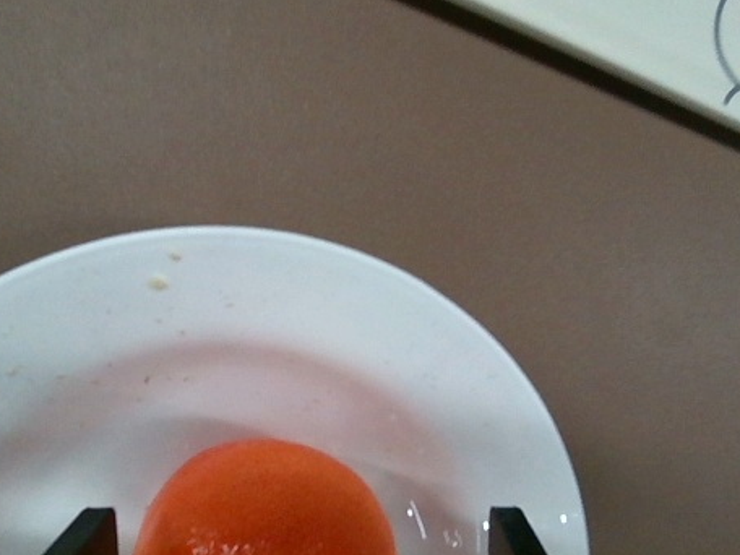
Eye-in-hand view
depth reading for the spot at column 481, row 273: 21.9 cm.
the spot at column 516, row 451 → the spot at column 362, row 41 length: 13.8 cm.
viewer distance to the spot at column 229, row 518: 14.7 cm.
